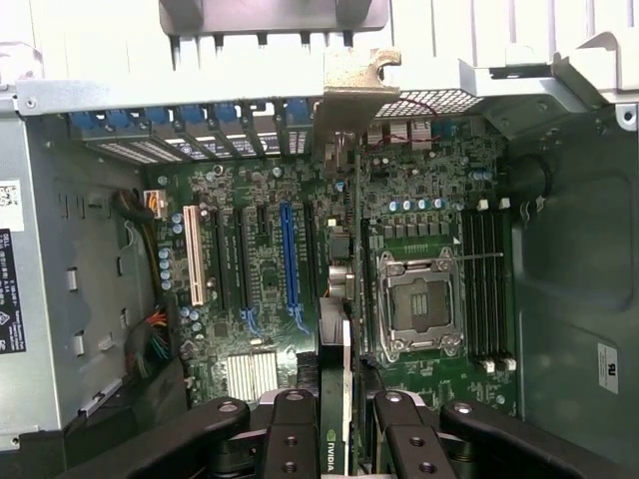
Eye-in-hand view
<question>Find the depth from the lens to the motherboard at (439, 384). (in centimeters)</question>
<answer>approximately 36.7 cm</answer>
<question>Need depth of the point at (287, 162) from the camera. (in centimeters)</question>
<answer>approximately 34.8 cm</answer>
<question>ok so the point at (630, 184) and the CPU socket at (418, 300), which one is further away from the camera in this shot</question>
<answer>the CPU socket at (418, 300)</answer>
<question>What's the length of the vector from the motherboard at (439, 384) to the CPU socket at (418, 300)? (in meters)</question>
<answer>approximately 0.084 m</answer>
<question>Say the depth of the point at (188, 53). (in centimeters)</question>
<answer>approximately 35.8 cm</answer>
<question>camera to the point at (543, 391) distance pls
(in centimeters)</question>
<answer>approximately 33.5 cm</answer>
